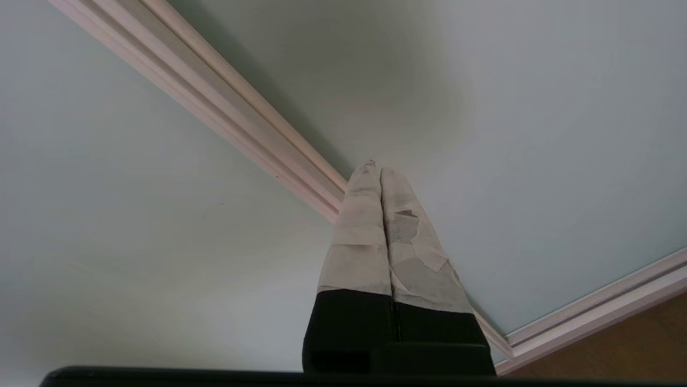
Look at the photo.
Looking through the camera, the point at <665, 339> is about 75 centimetres away.
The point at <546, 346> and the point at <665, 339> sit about 27 centimetres from each other.
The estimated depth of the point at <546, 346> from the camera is 72 centimetres.
